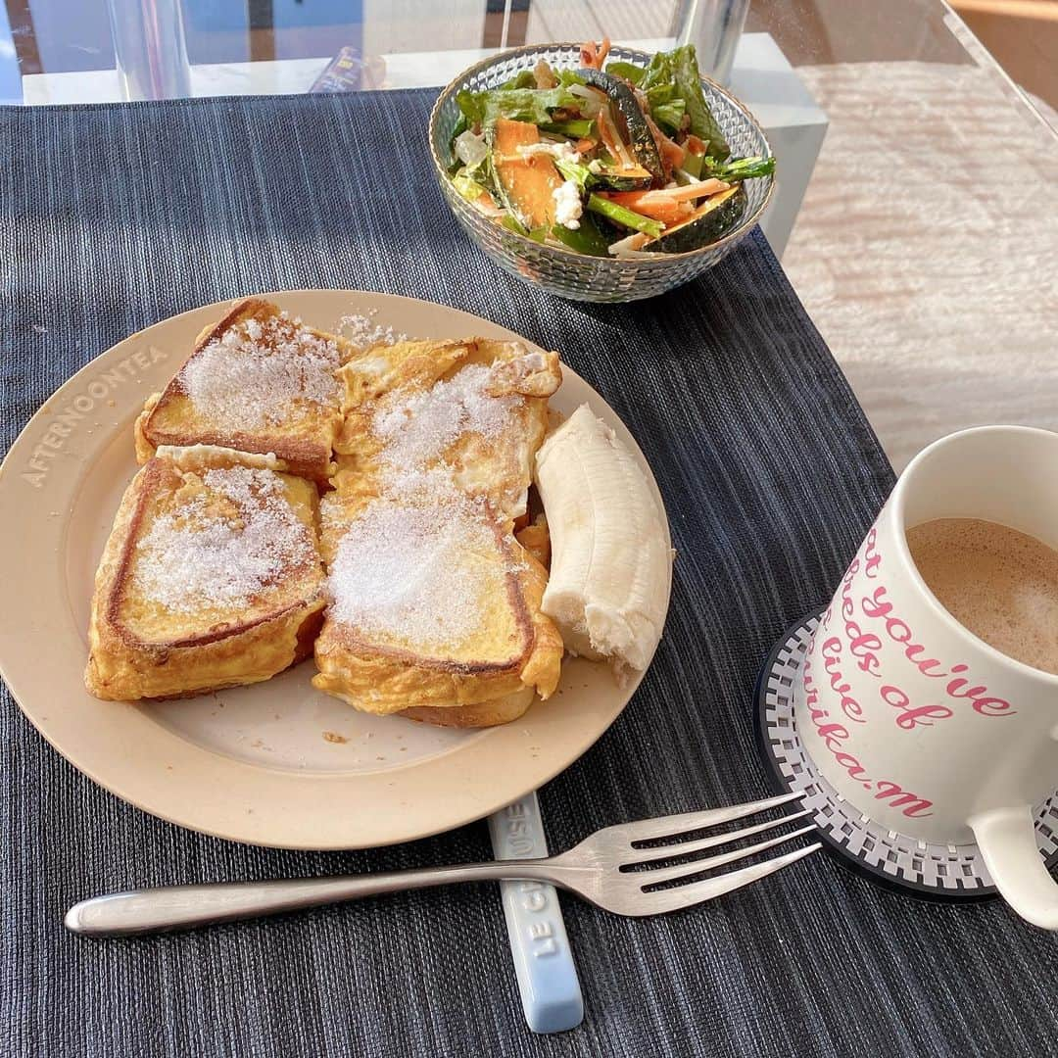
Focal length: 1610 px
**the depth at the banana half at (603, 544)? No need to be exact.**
45 cm

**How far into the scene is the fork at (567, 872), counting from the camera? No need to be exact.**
42 cm

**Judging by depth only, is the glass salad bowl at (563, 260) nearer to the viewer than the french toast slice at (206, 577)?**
No

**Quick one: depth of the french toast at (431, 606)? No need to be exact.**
44 cm

